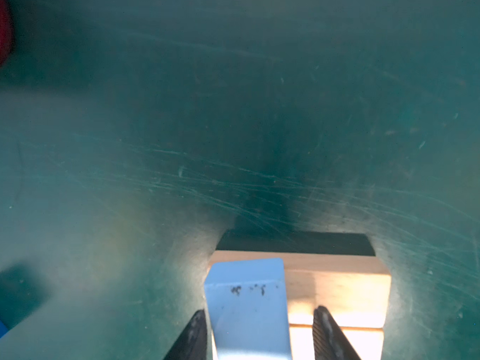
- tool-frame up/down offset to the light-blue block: Up: 1.2 centimetres.
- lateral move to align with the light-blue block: Left: 0.3 centimetres.
